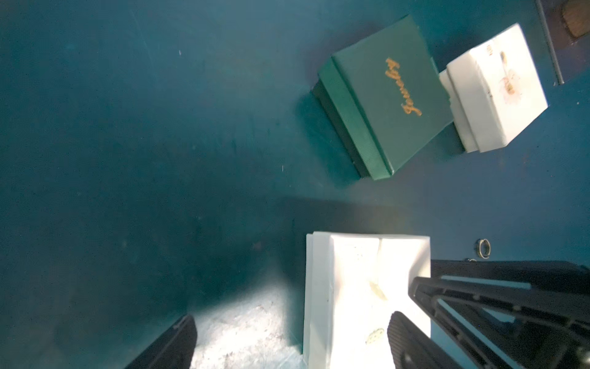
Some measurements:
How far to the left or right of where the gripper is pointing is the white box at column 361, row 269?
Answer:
43 millimetres right
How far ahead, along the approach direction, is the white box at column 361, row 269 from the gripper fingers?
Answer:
34 millimetres
